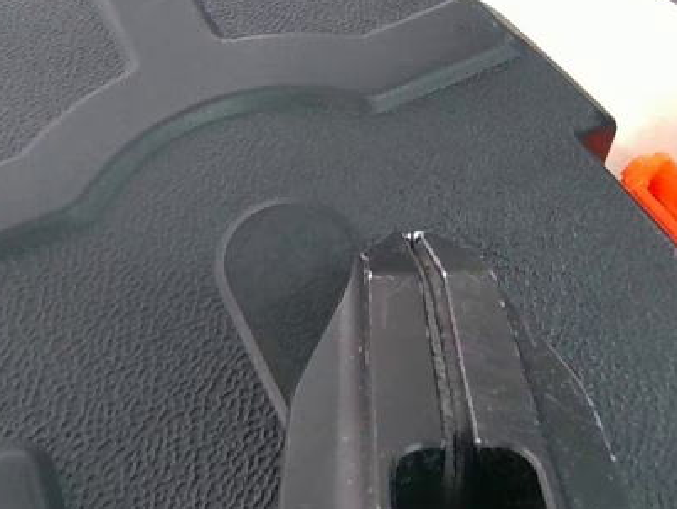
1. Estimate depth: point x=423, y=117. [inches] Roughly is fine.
About 5 inches from the camera.
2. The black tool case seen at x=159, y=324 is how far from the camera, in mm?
Roughly 110 millimeters from the viewpoint.
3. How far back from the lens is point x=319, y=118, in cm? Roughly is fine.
About 14 centimeters.
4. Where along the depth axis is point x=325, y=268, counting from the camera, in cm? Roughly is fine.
Looks like 12 centimeters.
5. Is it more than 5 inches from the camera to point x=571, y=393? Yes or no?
no
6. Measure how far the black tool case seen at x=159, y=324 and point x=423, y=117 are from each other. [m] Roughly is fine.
It comes to 0.07 meters.
